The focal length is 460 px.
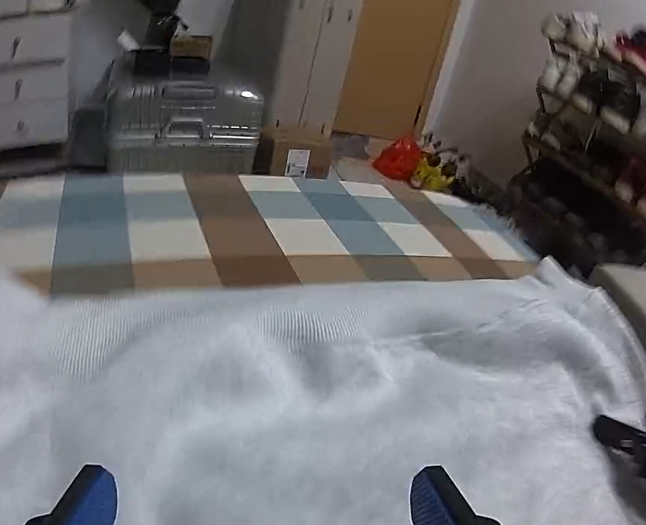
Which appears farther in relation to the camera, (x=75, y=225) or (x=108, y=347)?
(x=75, y=225)

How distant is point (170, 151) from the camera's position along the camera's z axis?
4.286 feet

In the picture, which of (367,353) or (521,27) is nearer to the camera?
(367,353)

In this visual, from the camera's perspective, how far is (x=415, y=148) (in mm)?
2013

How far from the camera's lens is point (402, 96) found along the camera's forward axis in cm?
227.3

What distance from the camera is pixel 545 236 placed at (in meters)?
1.525

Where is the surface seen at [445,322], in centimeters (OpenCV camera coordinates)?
(8.5, 3.9, 30.3)

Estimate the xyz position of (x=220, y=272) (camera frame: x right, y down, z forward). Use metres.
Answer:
(-0.086, 0.007, 0.376)

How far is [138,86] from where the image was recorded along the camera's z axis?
3.951 feet

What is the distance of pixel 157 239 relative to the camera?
1.297ft

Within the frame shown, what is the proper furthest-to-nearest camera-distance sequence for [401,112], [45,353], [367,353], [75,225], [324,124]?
[401,112] > [324,124] > [75,225] > [367,353] > [45,353]

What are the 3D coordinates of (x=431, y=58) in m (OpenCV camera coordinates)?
(0.588, -1.110, 2.205)

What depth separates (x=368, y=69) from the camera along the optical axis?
2118mm

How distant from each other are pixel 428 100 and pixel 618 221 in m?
1.332

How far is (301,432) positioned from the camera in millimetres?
209

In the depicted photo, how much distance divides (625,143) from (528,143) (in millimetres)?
387

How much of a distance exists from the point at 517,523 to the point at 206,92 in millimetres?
1342

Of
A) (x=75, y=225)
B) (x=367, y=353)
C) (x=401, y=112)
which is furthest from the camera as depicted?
(x=401, y=112)

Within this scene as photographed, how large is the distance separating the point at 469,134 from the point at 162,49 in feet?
4.938

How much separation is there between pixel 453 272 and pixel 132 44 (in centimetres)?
148.1

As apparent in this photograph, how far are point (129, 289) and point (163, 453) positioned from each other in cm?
18.6

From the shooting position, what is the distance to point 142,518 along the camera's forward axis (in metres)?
0.148

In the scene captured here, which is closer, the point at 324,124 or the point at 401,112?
the point at 324,124
